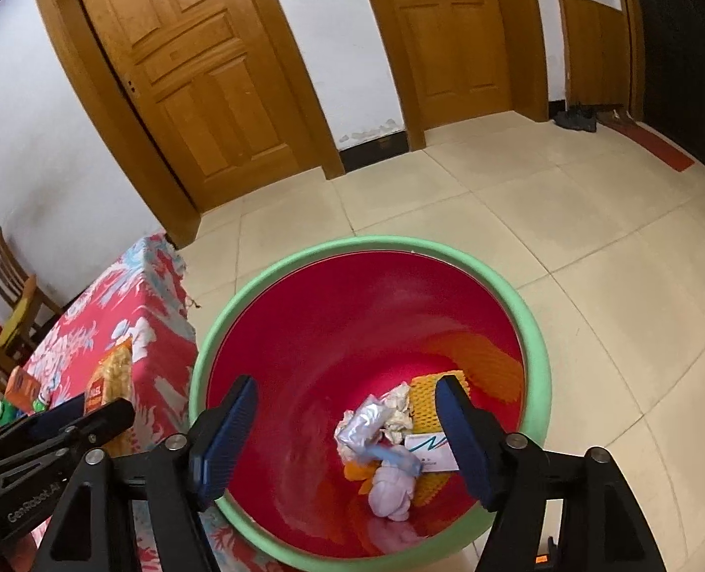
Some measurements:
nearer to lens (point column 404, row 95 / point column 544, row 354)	Point column 544, row 354.
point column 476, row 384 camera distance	322 millimeters.
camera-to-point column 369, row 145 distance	1385 millimeters.
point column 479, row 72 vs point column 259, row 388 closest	Point column 259, row 388.
